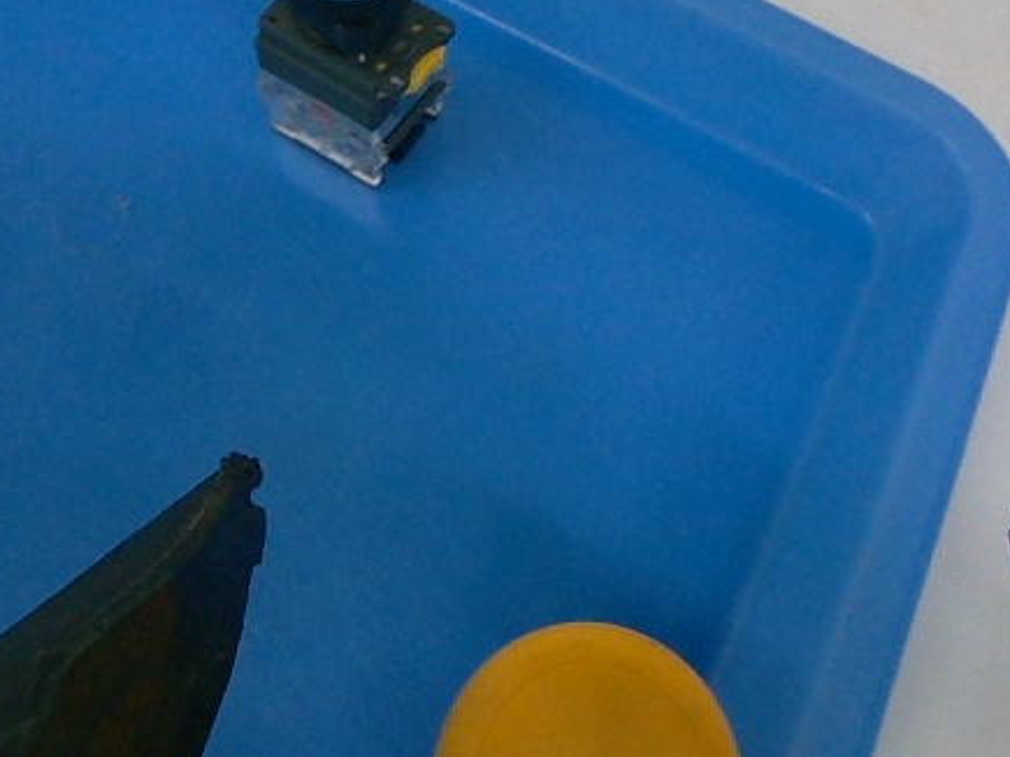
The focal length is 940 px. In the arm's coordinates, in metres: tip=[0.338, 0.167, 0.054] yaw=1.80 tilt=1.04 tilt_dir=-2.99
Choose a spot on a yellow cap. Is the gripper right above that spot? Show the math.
Yellow cap: pixel (588, 727)
Spot straight below the gripper: (535, 648)
Gap right in the image ≈ -0.001 m
Gap up in the image ≈ -0.020 m
Image right, in the arm's axes = (cos(yaw), sin(yaw)) = (cos(1.80), sin(1.80)) = (-0.227, 0.974)
Image up, in the arm's axes = (-sin(yaw), cos(yaw)) = (-0.974, -0.227)
Move = gap right × image right + gap up × image up = -0.001 × (-0.227, 0.974) + (-0.020) × (-0.974, -0.227) = (0.020, 0.004) m
Goal = tip + move = (0.338, 0.167) + (0.020, 0.004) = (0.358, 0.171) m
Length of the move = √(0.020² + 0.004²) = 0.02040 m
Lined up (within 0.02 m)? 0.02040 ≥ 0.02, so no
